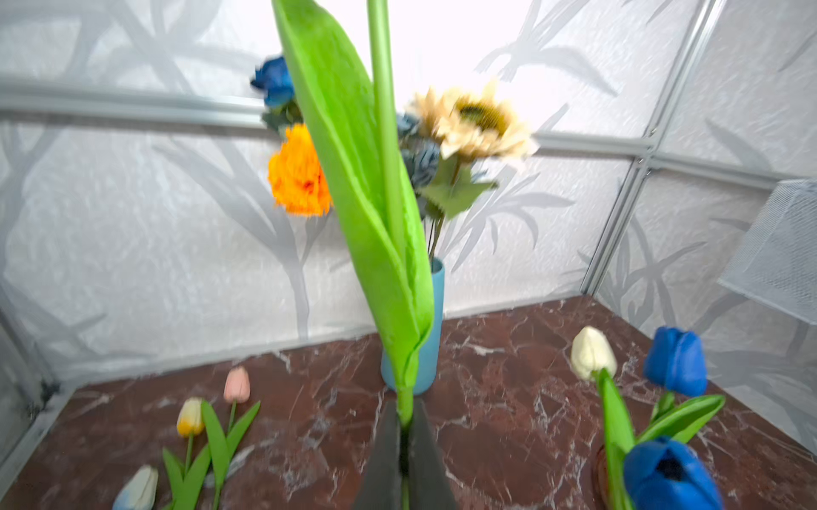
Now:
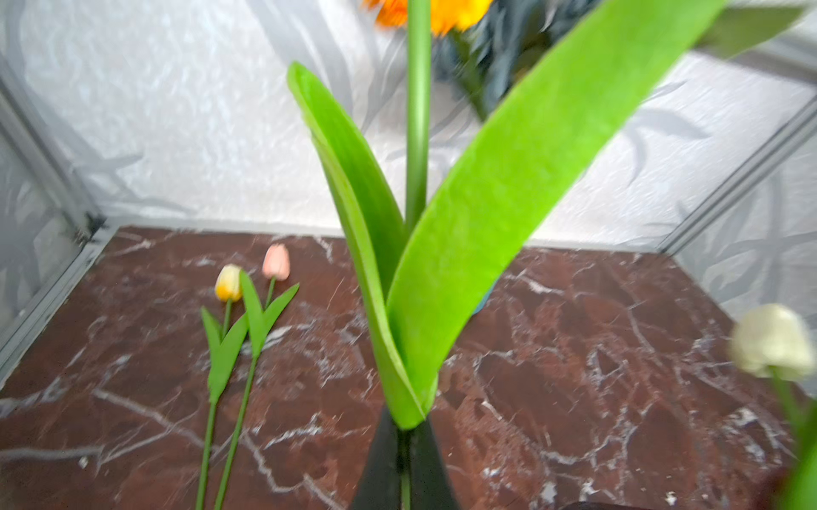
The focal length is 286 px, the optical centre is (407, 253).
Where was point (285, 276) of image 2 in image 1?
[246, 396]
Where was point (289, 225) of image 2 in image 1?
[249, 346]
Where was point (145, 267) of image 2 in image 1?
[103, 423]
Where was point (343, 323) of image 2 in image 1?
[305, 430]
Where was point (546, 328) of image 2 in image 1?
[494, 386]
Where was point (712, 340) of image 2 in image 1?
[636, 360]
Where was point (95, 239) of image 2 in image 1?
[48, 407]
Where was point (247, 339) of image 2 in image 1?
[210, 470]
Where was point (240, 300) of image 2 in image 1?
[202, 431]
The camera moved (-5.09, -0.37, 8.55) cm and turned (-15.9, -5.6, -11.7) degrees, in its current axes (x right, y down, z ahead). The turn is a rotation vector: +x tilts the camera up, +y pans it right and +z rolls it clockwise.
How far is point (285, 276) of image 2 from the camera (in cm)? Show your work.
Match in image 1: (246, 396)
Lens distortion: small, but non-square pixels can throw off triangulation
Depth ~ 41.1 cm
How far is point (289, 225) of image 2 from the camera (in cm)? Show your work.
Match in image 1: (249, 346)
Lens distortion: small
Without the rotation = (249, 346) rotated by (15.9, 5.6, 11.7) degrees = (282, 234)
Disparity in y = 234 - 225 = 9 px, too small to triangulate
Depth ~ 50.0 cm
